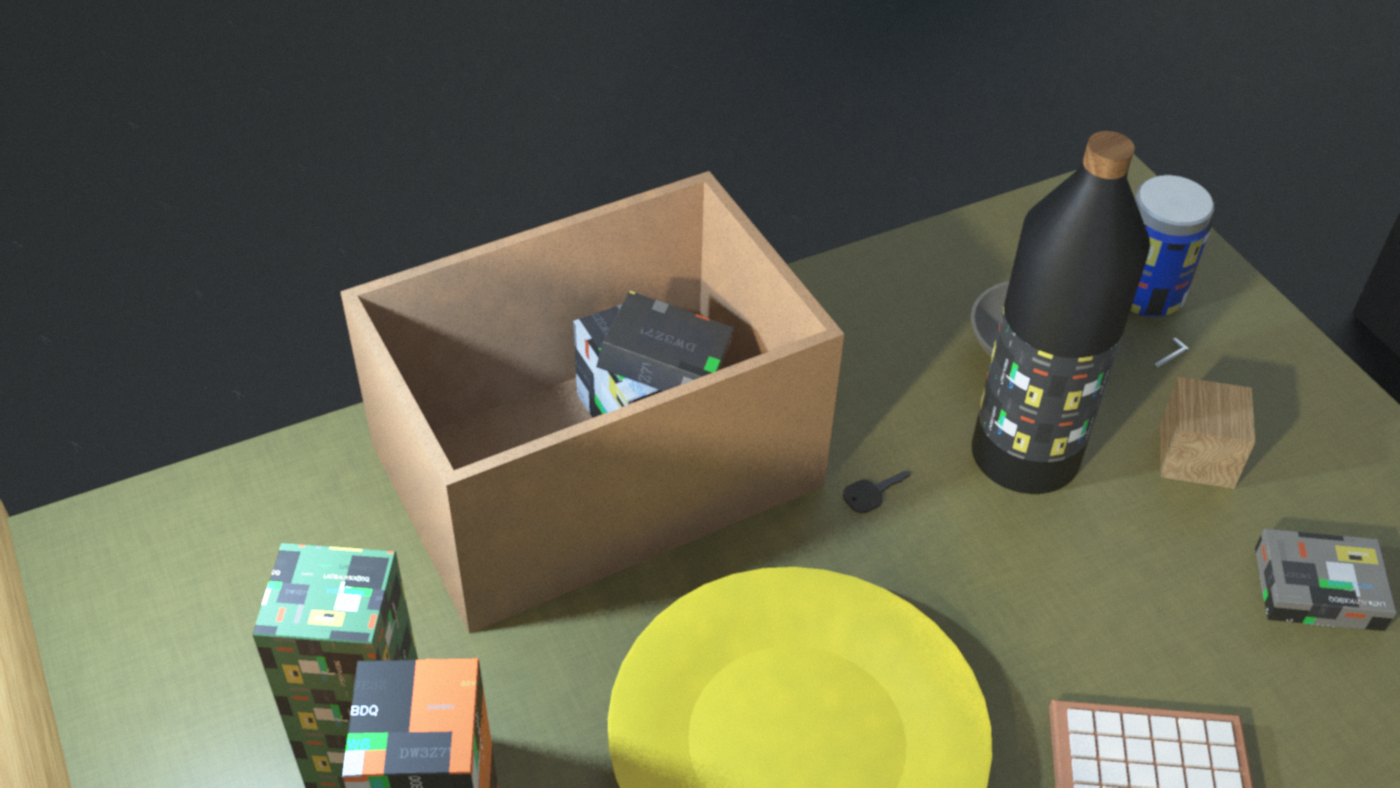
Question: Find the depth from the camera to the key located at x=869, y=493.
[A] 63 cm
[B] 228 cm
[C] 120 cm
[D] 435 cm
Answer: C

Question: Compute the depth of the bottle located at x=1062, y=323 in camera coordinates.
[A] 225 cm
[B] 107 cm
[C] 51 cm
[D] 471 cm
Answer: B

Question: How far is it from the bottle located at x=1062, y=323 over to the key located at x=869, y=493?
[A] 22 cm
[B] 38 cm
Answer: A

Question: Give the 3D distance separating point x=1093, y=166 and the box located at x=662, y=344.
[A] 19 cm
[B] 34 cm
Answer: B

